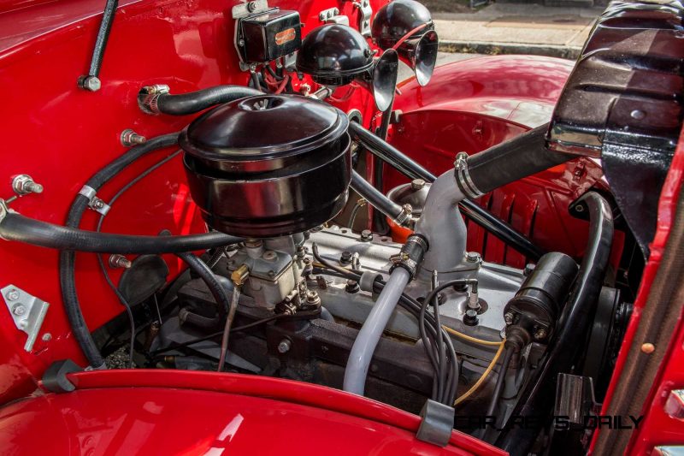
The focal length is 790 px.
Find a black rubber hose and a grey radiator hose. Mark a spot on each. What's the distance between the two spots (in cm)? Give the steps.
Black rubber hose: pixel (568, 330), depth ≈ 106.6 cm
Grey radiator hose: pixel (373, 332), depth ≈ 112.5 cm
Difference across the image ≈ 26.1 cm
Depth difference = 112.5 − 106.6 = 5.9 cm
Straight-line distance = √(difference across the image² + depth difference²) = √(26.1² + 5.9²) = 26.8 cm
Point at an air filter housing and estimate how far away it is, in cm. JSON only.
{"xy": [268, 164], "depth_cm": 96.8}
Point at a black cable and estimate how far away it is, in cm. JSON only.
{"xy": [71, 255], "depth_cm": 110.6}
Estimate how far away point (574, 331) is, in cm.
106.8
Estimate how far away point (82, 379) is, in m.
1.092
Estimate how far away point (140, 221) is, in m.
1.245
